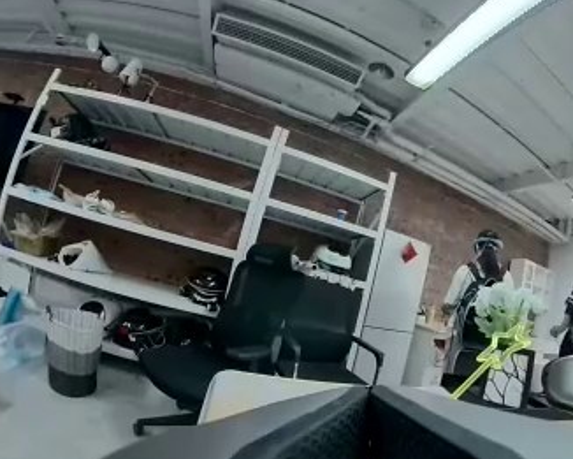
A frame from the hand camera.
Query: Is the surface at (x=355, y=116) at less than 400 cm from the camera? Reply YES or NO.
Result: YES
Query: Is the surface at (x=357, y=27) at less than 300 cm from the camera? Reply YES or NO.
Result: YES
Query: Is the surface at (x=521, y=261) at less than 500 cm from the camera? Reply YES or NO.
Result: YES
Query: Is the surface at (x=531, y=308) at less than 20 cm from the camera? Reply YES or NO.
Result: NO
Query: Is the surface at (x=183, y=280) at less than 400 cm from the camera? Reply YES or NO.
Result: YES
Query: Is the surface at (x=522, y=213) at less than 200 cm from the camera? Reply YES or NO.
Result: NO
